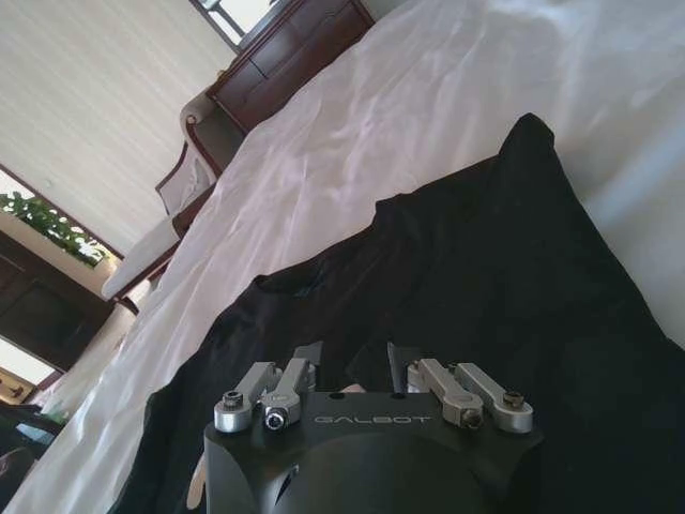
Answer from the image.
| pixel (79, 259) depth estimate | 4685 millimetres |
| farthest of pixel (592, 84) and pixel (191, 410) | pixel (191, 410) |
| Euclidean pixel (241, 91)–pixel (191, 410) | 2718 millimetres |
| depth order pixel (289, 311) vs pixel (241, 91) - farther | pixel (241, 91) |
